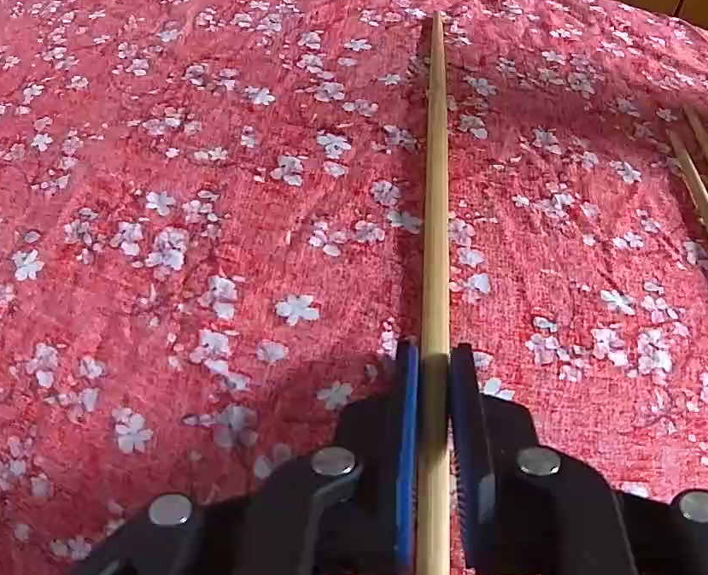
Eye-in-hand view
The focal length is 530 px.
Quick one: depth of the spot at x=603, y=148? (Unit: inches)
=> 7.2 inches
Quick one: depth of the spot at x=706, y=139? (Unit: inches)
=> 7.3 inches
Quick one: depth of the spot at x=248, y=237? (Unit: inches)
=> 6.1 inches
